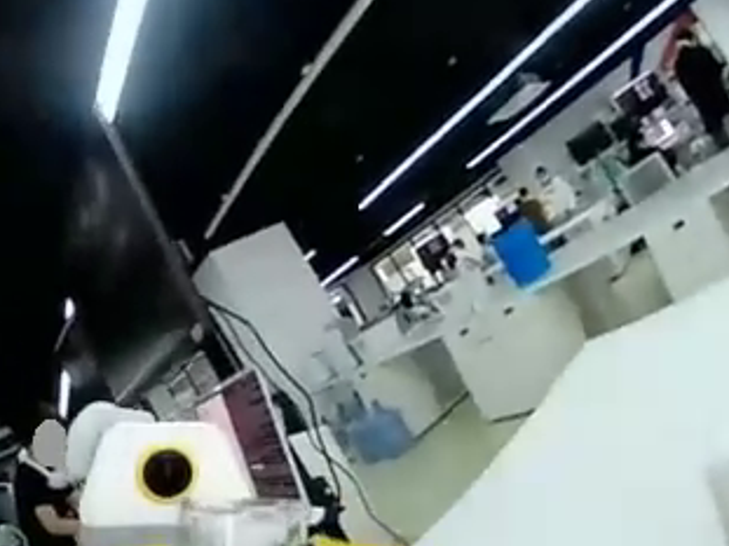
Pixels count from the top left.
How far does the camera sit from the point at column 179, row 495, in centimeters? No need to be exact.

18

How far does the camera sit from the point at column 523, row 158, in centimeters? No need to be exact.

550

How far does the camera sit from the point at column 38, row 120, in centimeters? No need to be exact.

195

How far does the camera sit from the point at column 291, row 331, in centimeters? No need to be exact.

463

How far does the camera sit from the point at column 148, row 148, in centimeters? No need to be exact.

298

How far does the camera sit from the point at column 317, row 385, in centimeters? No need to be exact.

435

